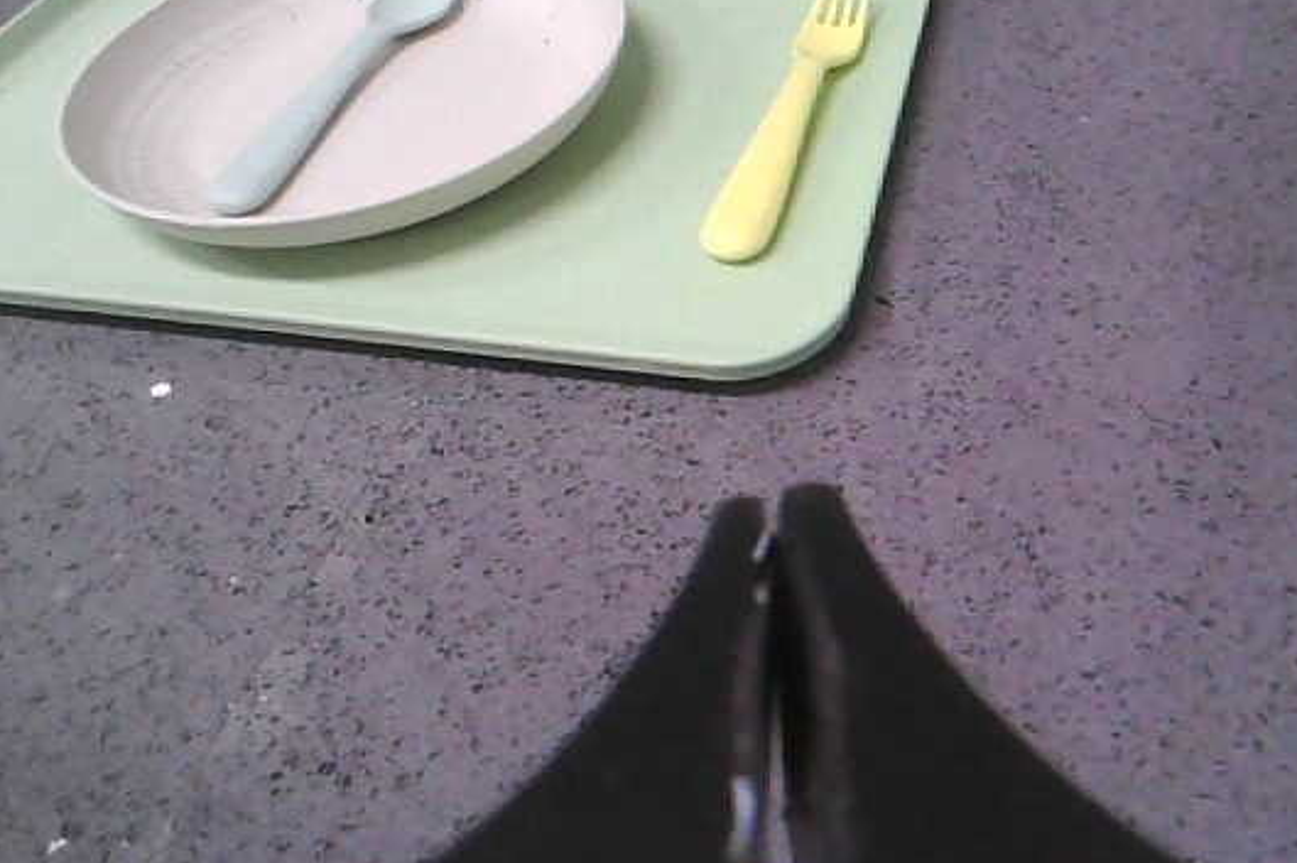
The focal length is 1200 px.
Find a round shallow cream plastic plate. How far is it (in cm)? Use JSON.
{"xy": [479, 96], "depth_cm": 45.3}
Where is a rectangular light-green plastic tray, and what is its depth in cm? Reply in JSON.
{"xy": [572, 268], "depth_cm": 37.8}
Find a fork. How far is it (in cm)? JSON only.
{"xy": [746, 209], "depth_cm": 38.0}
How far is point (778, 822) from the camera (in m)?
0.09
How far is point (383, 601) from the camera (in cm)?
29.4
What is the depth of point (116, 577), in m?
0.31
